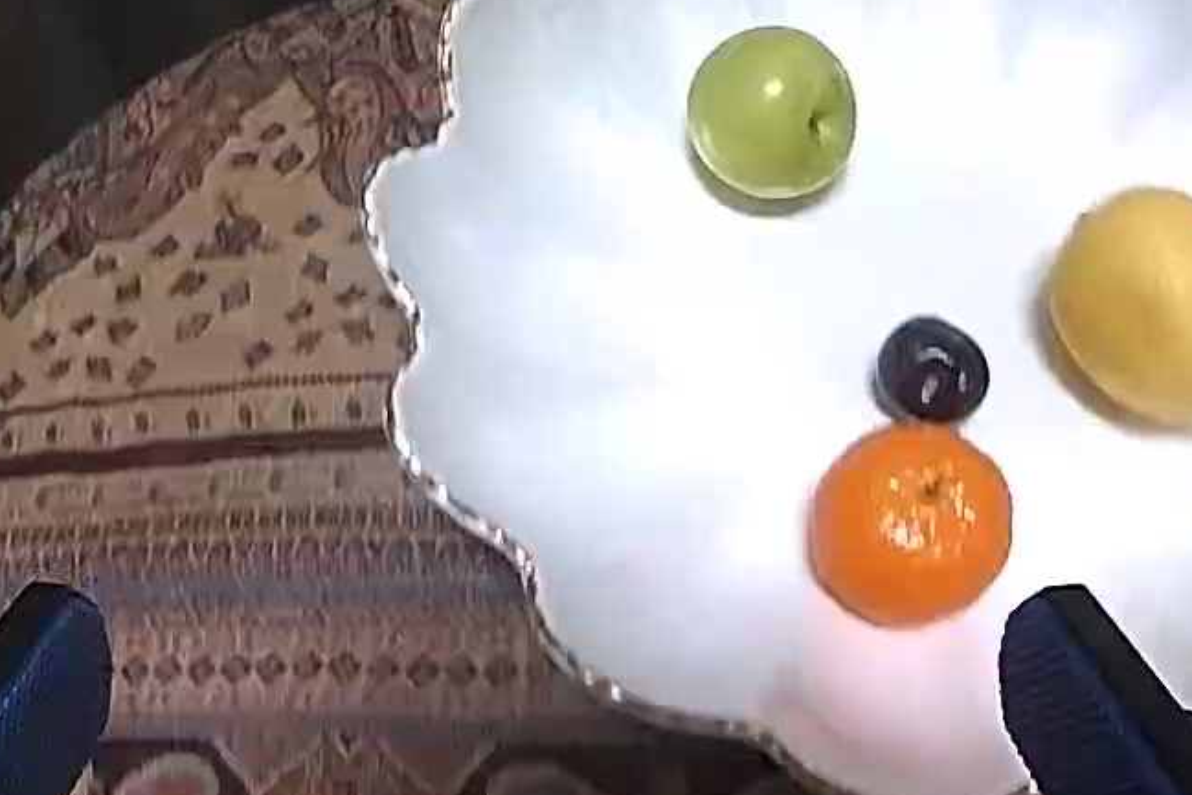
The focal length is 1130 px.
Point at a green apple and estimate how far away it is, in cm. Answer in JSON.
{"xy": [770, 116], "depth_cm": 29.1}
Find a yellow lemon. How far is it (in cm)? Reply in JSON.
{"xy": [1154, 305], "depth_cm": 24.2}
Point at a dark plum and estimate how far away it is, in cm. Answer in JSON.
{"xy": [930, 366], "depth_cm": 26.5}
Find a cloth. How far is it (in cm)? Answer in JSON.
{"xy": [199, 355], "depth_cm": 31.9}
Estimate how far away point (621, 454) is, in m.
0.28
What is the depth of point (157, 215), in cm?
35.3
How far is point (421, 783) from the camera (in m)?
0.25
